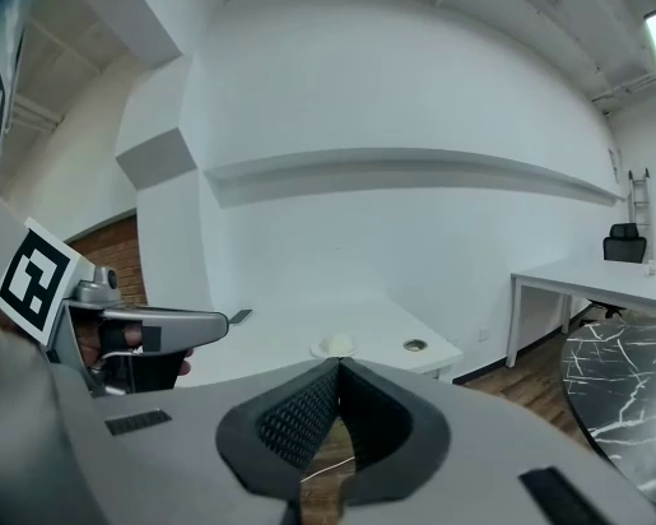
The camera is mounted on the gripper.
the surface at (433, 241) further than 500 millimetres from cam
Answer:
yep
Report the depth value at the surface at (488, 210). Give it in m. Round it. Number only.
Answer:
0.95
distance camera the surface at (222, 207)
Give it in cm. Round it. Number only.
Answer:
92
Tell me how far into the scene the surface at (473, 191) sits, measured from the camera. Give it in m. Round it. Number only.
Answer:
0.94
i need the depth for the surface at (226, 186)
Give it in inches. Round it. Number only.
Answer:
36
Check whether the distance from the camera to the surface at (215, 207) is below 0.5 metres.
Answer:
nope
